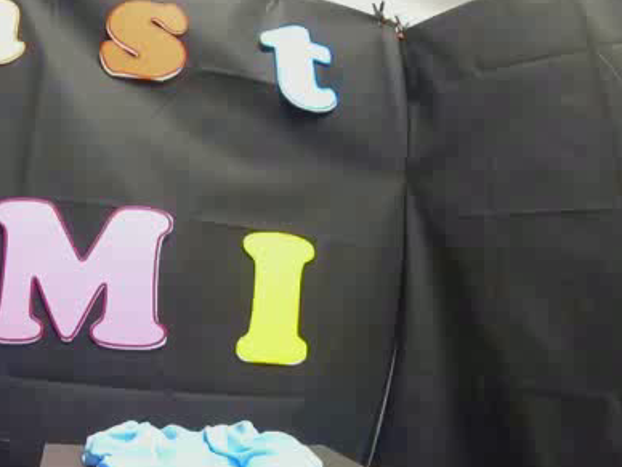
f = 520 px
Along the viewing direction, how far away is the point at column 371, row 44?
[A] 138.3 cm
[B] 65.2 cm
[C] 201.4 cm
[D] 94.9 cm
A
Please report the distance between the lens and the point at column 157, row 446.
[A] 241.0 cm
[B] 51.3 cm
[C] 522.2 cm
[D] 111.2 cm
B
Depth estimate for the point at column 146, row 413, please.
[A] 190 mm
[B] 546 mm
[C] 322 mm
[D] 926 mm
D
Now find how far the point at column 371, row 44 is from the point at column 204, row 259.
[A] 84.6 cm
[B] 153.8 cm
A
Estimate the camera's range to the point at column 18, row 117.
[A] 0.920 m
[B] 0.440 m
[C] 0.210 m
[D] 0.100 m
A
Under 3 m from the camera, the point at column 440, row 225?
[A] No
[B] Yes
B
